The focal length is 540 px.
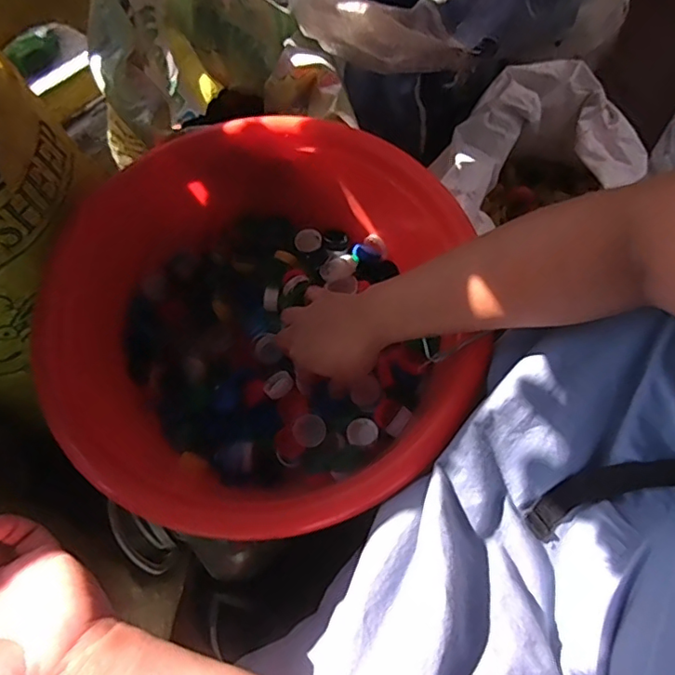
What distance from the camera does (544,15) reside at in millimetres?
595

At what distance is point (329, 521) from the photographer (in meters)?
0.40

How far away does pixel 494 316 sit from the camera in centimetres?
37.5

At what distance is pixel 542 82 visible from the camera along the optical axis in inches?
30.41

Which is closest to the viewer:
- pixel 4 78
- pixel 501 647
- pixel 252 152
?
pixel 501 647

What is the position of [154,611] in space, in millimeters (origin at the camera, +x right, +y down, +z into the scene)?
(-211, 317, 628)

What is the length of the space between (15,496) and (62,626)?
51.2 centimetres

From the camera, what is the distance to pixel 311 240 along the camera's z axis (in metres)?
0.61

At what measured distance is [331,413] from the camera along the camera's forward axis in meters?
0.54

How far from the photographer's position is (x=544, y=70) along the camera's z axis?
777 millimetres

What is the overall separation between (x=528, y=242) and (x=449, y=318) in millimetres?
76

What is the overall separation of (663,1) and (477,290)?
1274 millimetres

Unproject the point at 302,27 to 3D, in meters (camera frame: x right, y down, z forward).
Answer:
(-0.041, -0.362, 0.634)

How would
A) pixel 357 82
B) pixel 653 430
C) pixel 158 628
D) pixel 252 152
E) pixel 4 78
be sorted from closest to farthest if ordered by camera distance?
pixel 653 430 < pixel 4 78 < pixel 252 152 < pixel 158 628 < pixel 357 82

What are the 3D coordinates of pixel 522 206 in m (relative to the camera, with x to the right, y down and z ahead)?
(0.282, -0.200, 0.831)

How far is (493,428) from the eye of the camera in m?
0.41

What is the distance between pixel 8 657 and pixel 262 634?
48.2 cm

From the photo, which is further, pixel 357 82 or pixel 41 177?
pixel 357 82

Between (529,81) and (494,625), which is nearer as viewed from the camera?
(494,625)

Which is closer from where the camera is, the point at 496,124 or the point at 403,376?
the point at 403,376

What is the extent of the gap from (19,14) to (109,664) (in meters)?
0.72

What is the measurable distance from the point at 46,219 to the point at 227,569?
1.315ft

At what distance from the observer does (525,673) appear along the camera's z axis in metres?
0.33
